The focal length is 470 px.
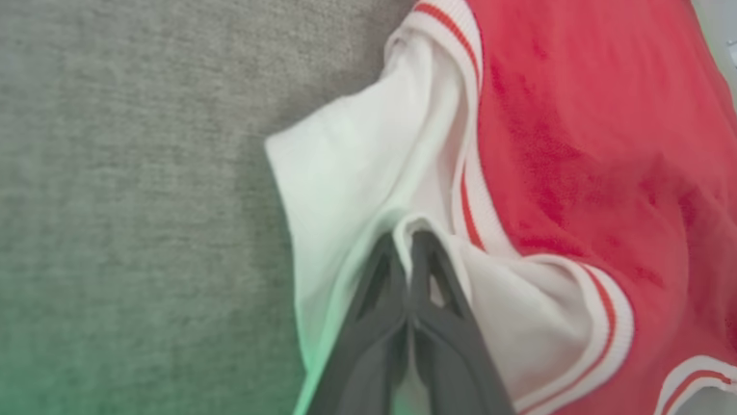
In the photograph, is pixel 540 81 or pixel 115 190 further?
pixel 540 81

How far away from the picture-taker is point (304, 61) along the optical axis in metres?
0.116

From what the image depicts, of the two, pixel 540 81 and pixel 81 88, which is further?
pixel 540 81

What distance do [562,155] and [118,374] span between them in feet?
0.418

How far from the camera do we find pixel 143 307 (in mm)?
88

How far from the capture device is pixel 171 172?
0.311 feet

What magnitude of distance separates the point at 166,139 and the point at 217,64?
0.020 m

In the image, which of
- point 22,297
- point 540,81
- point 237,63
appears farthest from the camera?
point 540,81

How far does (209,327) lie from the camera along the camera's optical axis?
9.4 cm

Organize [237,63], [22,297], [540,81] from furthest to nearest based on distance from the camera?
[540,81]
[237,63]
[22,297]

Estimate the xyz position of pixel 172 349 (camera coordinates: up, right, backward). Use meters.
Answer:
(-0.025, -0.035, -0.090)

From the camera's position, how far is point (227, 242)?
0.099 metres

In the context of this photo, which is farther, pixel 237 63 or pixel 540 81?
pixel 540 81

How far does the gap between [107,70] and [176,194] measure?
0.085ft

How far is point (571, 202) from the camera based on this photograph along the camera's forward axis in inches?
5.85

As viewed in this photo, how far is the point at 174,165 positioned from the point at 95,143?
1.4cm

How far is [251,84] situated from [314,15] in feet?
0.091

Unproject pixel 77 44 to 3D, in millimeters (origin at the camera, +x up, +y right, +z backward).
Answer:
(29, -53, -87)

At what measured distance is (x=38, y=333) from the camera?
7.7 centimetres

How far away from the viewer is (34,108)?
0.082 m

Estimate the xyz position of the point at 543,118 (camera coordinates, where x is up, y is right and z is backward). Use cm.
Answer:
(2.8, 5.5, -14.4)

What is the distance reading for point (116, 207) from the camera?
88mm
